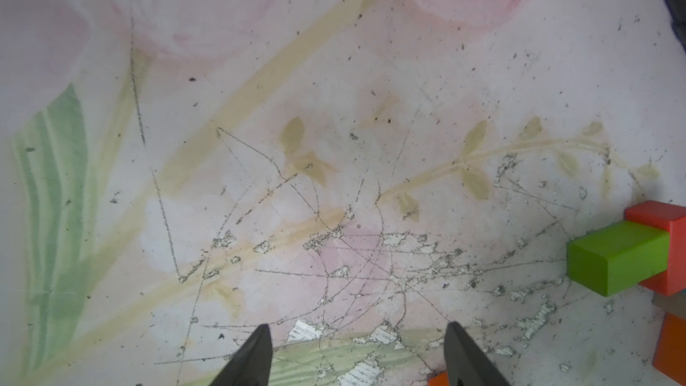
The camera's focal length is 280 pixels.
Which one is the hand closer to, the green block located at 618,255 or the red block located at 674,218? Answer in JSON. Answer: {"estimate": "green block"}
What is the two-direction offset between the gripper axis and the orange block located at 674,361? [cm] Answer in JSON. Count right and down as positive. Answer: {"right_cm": 29.4, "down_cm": 16.8}
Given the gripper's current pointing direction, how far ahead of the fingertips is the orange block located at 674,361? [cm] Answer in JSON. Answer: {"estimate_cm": 9.8}
